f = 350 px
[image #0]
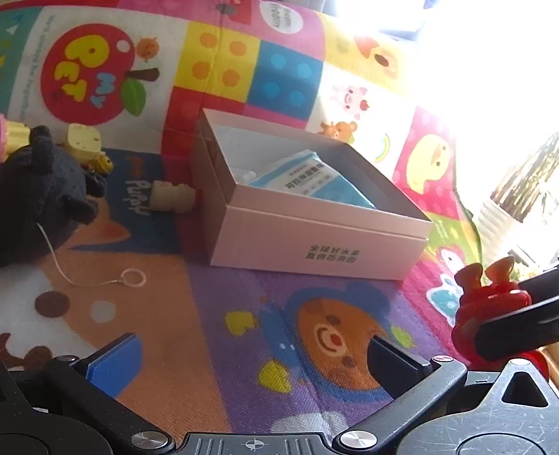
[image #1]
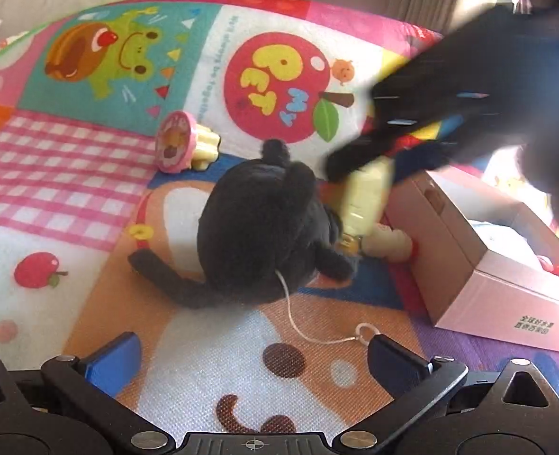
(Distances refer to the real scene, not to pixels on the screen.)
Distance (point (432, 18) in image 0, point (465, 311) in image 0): 117.8 in
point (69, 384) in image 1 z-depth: 2.9 in
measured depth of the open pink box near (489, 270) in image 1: 7.9 in
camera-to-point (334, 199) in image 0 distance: 12.5 in
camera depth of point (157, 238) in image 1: 8.8 in
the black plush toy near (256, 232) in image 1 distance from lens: 6.8 in
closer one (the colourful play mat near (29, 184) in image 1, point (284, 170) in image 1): Point (284, 170) in image 1
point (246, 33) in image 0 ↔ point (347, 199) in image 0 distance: 11.3 in
